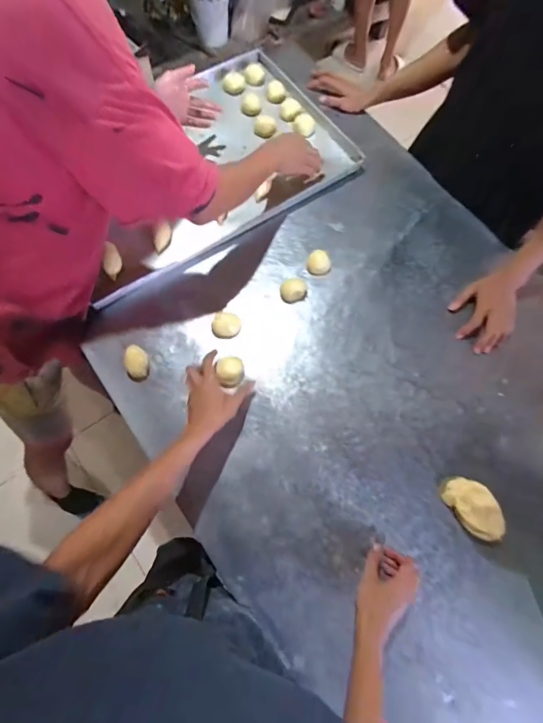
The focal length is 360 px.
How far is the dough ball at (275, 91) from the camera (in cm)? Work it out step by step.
Edge pixels: (276, 79), (276, 104)
Real size: about 6.2 cm
Size in the image = 104 - 79 = 25 px
Distance = focal length * real size / size in the image = 360 * 6.2 / 25 = 89.3 cm
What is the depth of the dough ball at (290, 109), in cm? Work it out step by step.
Edge pixels: (297, 100), (281, 119)
Real size: about 6.1 cm
Size in the image = sqrt((297 - 281)^2 + (119 - 100)^2) = 25 px
Distance = focal length * real size / size in the image = 360 * 6.1 / 25 = 87.8 cm
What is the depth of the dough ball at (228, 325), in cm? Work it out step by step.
Edge pixels: (211, 325), (241, 325)
Real size: about 6.0 cm
Size in the image = 241 - 211 = 30 px
Distance = focal length * real size / size in the image = 360 * 6.0 / 30 = 72.0 cm
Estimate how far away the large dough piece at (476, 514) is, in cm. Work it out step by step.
Edge pixels: (450, 477), (499, 542)
Real size: about 14.1 cm
Size in the image = sqrt((499 - 450)^2 + (542 - 477)^2) = 81 px
Distance = focal length * real size / size in the image = 360 * 14.1 / 81 = 62.7 cm
